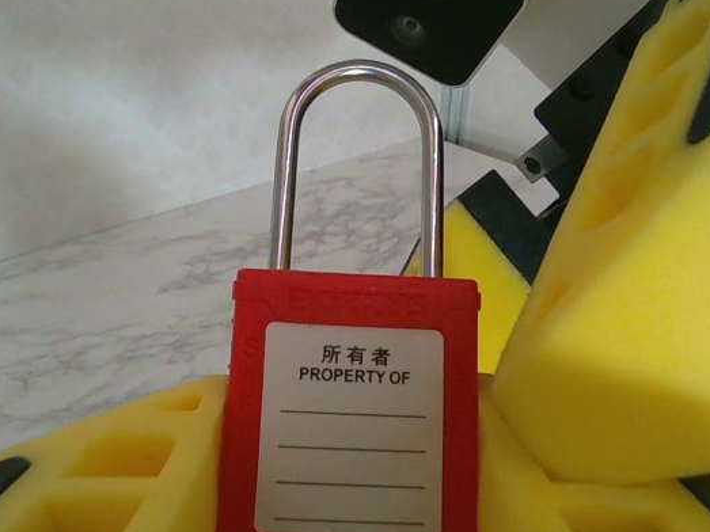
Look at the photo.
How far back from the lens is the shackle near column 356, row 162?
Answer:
roughly 818 mm
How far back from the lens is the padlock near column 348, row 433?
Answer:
roughly 77 mm
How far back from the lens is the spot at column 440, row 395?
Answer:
roughly 79 mm
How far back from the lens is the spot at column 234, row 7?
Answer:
roughly 612 mm
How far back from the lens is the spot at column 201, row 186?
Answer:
roughly 691 mm
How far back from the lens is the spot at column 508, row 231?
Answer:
roughly 146 mm
